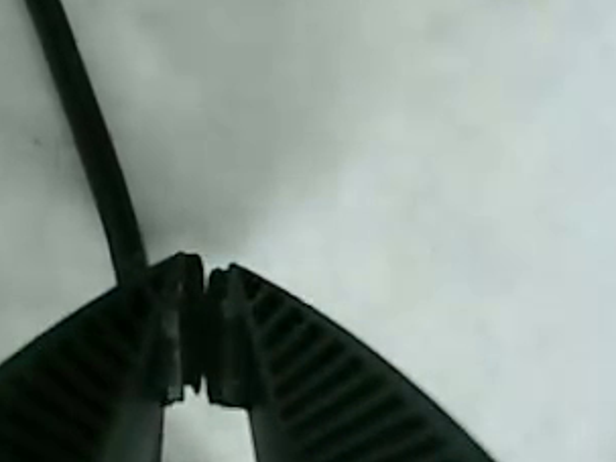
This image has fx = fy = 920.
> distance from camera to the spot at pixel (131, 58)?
approx. 12.5 cm
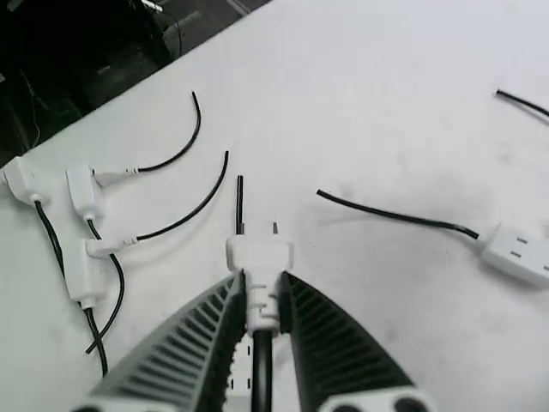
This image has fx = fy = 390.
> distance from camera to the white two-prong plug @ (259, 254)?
approx. 13.2 cm
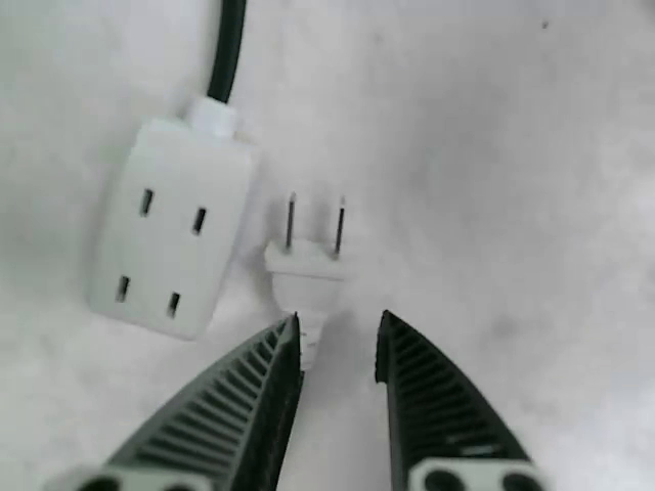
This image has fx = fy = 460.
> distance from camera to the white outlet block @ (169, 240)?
approx. 12.5 cm
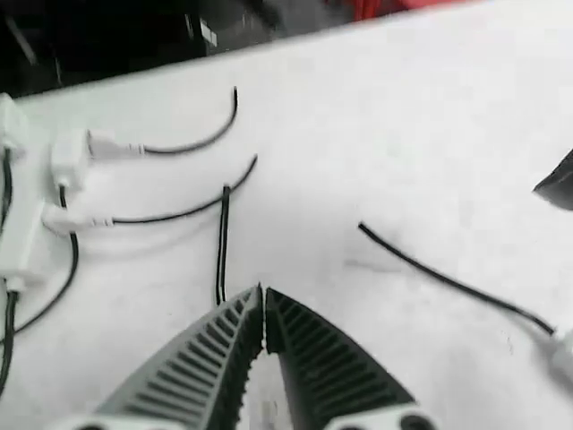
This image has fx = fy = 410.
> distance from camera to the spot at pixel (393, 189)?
approx. 30.4 cm
